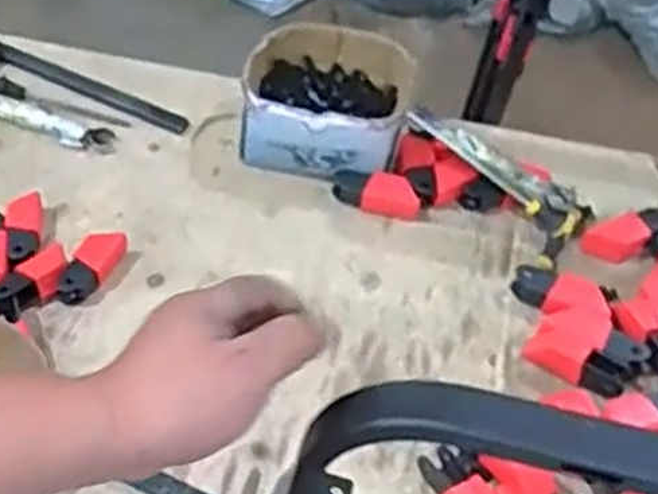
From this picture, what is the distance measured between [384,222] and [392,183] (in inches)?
1.59

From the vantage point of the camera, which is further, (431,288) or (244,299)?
(431,288)

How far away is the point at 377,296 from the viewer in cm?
93.6

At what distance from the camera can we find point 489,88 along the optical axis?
3.828ft

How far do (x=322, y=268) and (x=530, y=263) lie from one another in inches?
7.97

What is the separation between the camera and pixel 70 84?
1.065 meters

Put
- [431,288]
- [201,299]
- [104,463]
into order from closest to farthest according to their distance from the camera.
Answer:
[104,463] → [201,299] → [431,288]

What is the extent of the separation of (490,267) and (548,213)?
3.27 inches

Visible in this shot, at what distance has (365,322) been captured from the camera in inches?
36.10

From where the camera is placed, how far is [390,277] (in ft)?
3.126

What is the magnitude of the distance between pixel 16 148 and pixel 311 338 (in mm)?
630

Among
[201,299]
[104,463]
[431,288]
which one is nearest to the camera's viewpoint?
[104,463]

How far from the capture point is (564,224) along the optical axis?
1.012m

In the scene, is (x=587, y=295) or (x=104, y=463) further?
(x=587, y=295)

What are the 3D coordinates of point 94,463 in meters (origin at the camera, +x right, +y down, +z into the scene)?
(-0.104, 0.097, 0.420)

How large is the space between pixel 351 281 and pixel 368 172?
0.127m

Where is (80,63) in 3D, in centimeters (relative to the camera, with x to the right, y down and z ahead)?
(-28.3, -21.0, 109.5)

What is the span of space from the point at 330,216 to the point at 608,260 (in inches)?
10.37

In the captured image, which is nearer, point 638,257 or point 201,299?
point 201,299

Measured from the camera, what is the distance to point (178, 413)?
16.80 inches

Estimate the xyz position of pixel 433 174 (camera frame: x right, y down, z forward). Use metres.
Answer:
(0.098, -0.070, 1.019)

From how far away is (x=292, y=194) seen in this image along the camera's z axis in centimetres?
100.8

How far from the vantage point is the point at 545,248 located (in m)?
1.004
